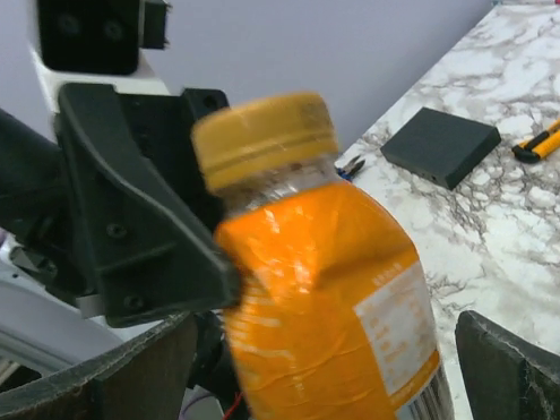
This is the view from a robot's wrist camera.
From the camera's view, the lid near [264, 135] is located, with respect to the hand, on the left.
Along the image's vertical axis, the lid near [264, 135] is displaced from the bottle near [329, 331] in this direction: up.
